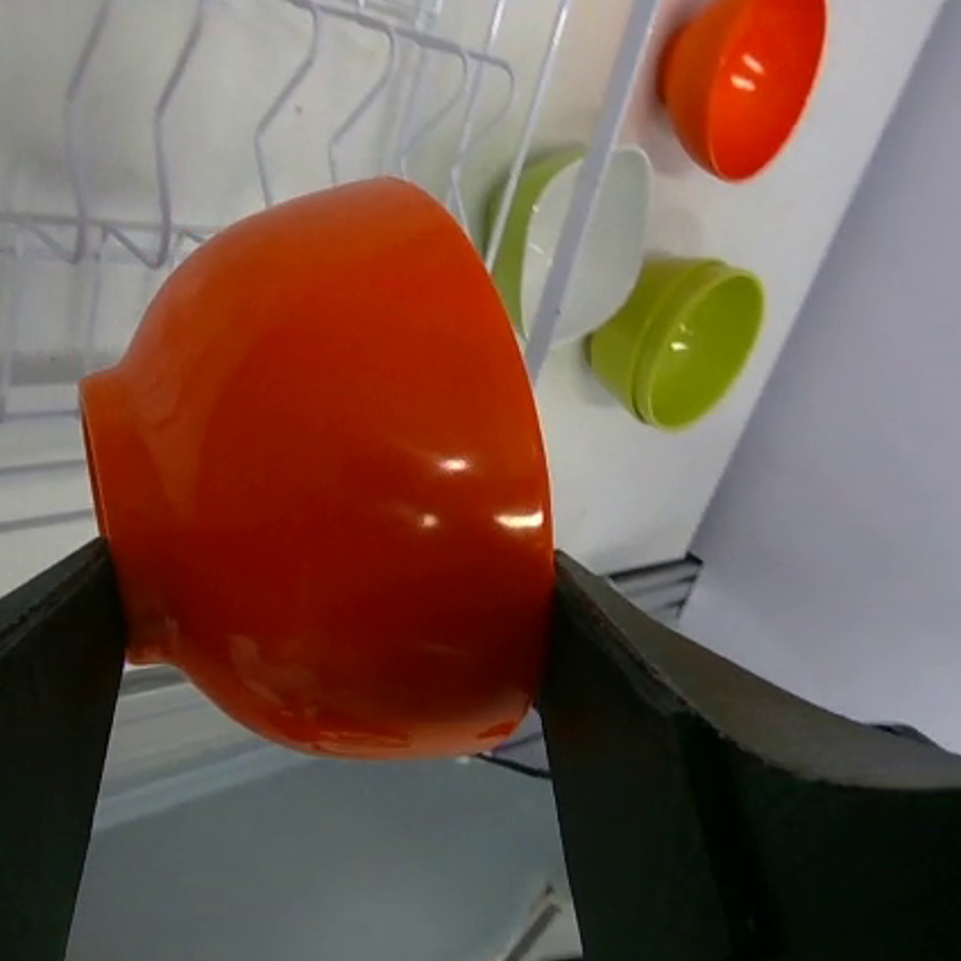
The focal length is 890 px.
Quick check: the orange bowl at column 740, row 123 wider than 7 centimetres? Reply YES or NO.
YES
